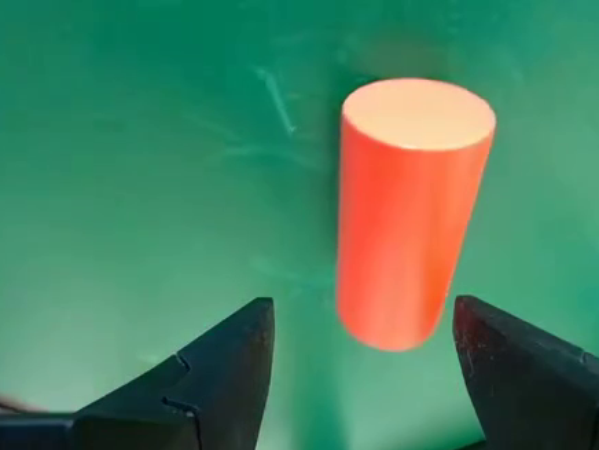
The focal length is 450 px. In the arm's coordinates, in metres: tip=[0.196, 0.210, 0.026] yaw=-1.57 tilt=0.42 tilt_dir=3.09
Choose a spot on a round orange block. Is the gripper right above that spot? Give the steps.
Round orange block: at (411, 207)
Where the gripper would land: (374, 297)
Offset right in the picture ≈ 0.006 m
Offset up in the picture ≈ 0.028 m
Picture right, in the arm's axes = (cos(yaw), sin(yaw)) = (cos(-1.57), sin(-1.57)) = (0.001, -1.000)
Picture up, in the arm's axes = (-sin(yaw), cos(yaw)) = (1.000, 0.001)
Move = offset right × picture right + offset up × picture up = 0.006 × (0.001, -1.000) + 0.028 × (1.000, 0.001) = (0.028, -0.006) m
Target = tip + move = (0.196, 0.210) + (0.028, -0.006) = (0.224, 0.204) m
Length of the move = √(0.028² + (-0.006)²) = 0.029 m
Lined up (within 0.02 m)? 0.029 ≥ 0.02, so no
